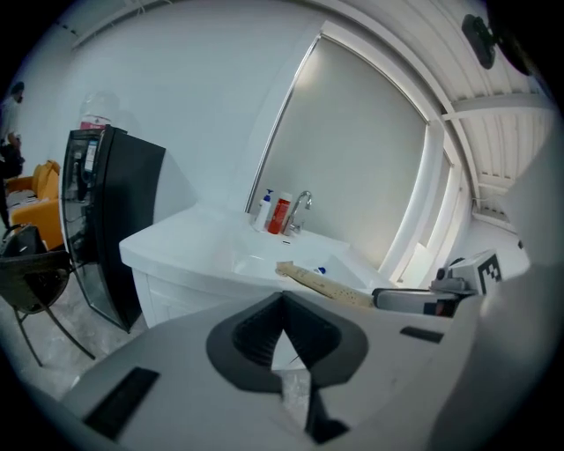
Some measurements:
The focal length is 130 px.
Are the camera and the surface at column 329, row 250 more than 10 inches apart? Write 1 for yes and 0 for no.

1

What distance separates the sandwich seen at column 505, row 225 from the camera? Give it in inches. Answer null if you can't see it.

null

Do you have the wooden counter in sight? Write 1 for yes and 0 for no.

0

Give a pixel on the white sink counter, and its distance along the optical axis in inches. Answer null if you can't see it.

column 172, row 252, 10.1 inches

